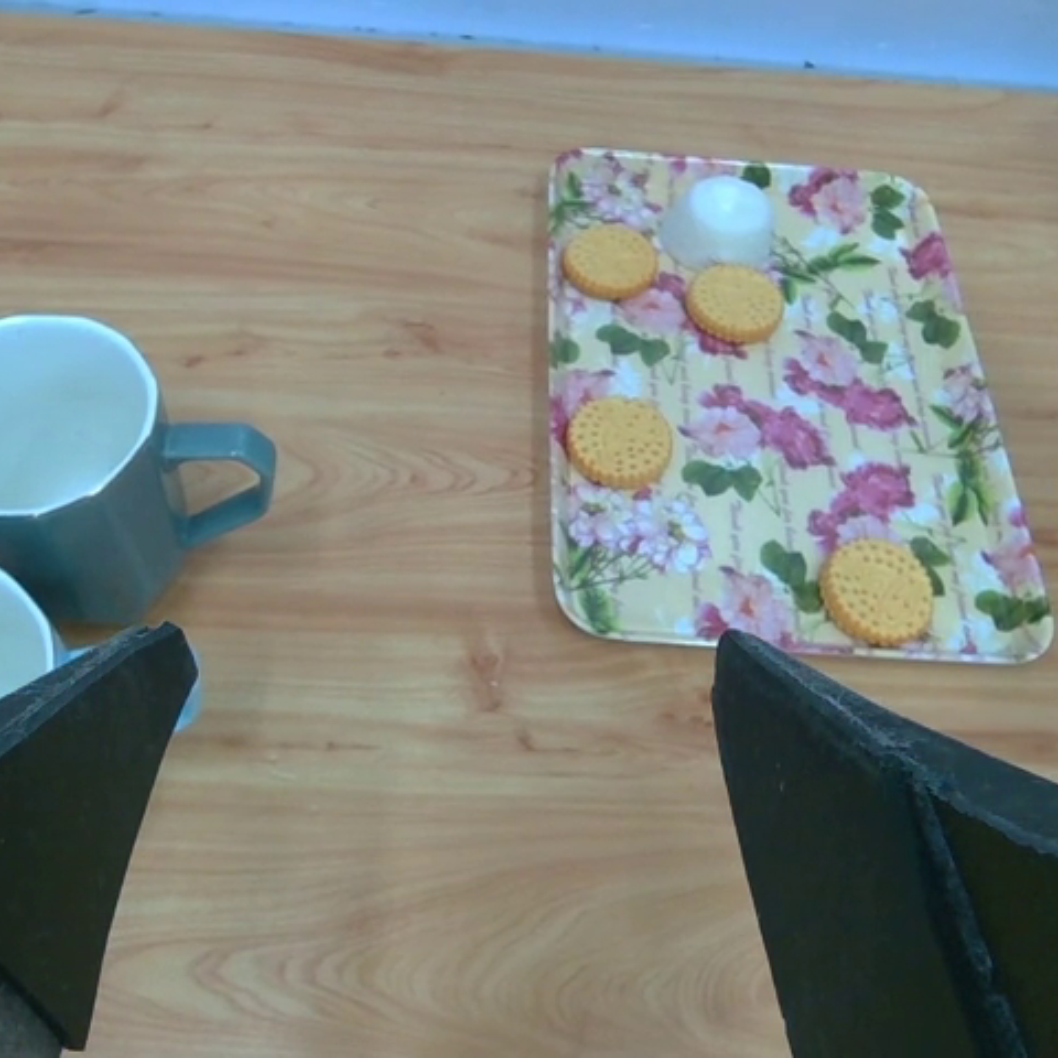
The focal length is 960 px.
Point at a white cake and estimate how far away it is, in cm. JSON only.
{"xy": [719, 221], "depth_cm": 48.5}
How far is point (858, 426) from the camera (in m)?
0.457
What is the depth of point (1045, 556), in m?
0.433
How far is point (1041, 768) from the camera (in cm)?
38.3
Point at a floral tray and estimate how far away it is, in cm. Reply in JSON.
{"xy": [840, 450], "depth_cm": 44.9}
